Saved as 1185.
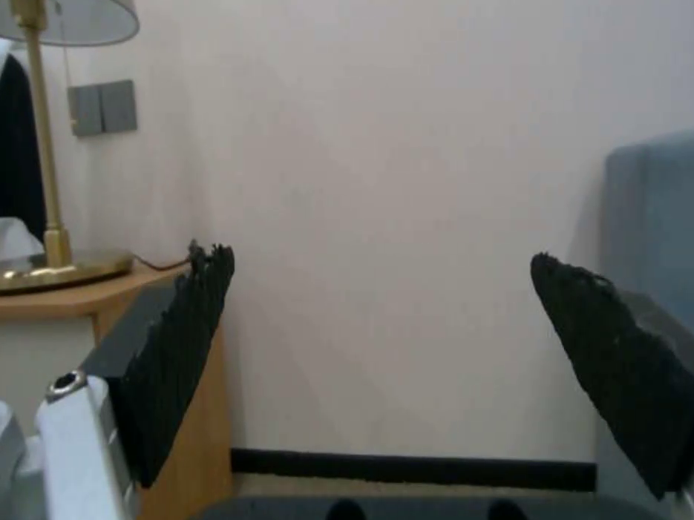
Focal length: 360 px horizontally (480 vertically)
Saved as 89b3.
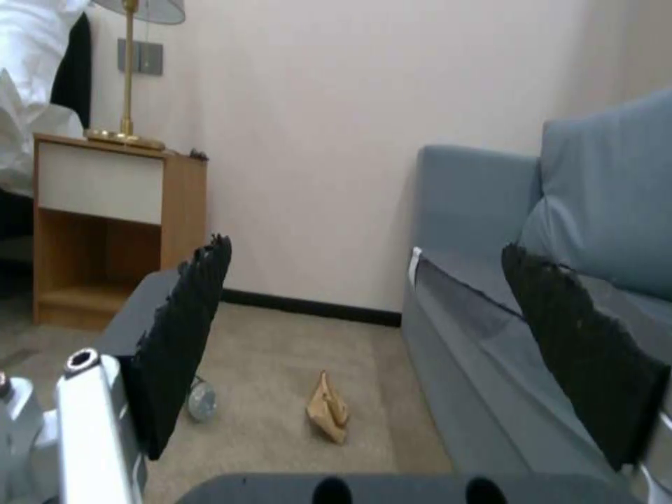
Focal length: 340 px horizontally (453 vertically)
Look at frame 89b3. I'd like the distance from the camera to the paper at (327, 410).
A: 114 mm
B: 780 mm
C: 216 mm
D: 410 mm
B
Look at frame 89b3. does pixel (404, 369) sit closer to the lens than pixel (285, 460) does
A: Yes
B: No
B
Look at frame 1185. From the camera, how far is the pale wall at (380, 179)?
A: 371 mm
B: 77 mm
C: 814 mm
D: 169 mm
C
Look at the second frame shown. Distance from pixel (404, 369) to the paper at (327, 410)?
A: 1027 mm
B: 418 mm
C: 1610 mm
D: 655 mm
B
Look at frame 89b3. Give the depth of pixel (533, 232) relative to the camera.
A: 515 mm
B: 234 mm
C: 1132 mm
C
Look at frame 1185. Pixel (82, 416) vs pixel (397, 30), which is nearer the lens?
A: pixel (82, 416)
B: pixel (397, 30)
A
